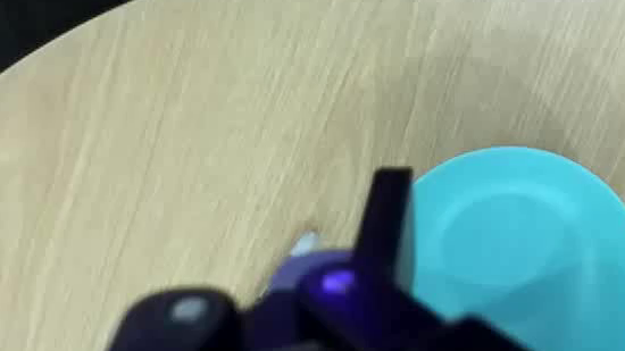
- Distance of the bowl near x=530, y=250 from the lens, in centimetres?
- Roughly 57.0cm.
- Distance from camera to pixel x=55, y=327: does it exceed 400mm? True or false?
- True.
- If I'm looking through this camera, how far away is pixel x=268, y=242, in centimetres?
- Roughly 59.6cm.
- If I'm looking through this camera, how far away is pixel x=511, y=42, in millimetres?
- Roughly 552mm.
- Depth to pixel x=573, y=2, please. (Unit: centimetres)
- Roughly 54.2cm.
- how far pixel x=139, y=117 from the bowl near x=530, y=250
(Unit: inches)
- Roughly 11.1in.
